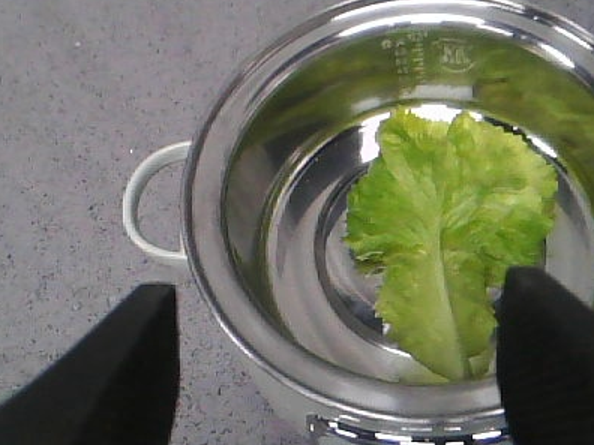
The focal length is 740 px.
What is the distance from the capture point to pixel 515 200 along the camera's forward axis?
394mm

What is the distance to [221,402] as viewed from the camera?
1.516 ft

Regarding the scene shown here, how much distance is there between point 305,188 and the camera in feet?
1.47

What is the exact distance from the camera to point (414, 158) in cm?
42.4

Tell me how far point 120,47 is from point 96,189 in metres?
0.14

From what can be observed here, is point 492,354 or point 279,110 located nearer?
point 492,354

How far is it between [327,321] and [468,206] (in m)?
0.10

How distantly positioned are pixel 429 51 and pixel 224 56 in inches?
9.10

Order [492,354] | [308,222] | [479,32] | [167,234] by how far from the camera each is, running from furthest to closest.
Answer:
1. [167,234]
2. [308,222]
3. [479,32]
4. [492,354]

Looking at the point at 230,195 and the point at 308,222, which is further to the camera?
the point at 308,222

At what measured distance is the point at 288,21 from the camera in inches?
23.73

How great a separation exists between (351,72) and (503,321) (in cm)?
32.2

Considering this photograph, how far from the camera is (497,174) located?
0.41 m

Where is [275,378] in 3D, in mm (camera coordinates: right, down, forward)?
(-9, 65, 325)

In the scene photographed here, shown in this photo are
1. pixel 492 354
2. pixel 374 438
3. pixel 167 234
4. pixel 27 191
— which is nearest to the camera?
pixel 374 438

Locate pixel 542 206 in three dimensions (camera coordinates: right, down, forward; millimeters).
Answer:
(130, -9, 391)

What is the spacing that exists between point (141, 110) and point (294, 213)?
20.7cm

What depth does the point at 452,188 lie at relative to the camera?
0.41 metres

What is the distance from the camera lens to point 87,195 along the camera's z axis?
0.56 metres

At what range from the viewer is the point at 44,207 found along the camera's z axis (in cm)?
56.4

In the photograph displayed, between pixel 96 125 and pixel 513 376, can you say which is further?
pixel 96 125

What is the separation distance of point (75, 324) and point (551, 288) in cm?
44.6

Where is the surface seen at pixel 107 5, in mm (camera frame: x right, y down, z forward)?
(-170, -195, 659)
